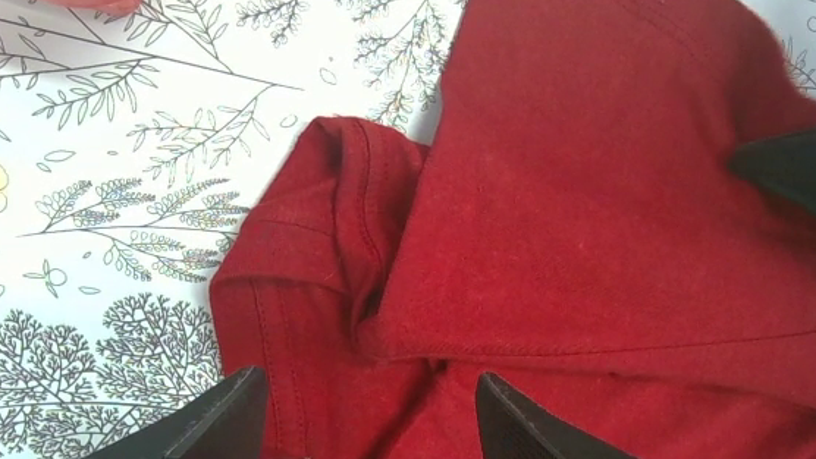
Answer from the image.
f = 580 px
**Question:** If I flick the red cloth @ (574, 250) sideways toward whichever left-or-right border of the image is farthest, does it go left or right?
**Answer:** left

**Question:** To slide the red cloth @ (574, 250) away from the centre of the photo, which side of it should I push, right or left?
**Answer:** left

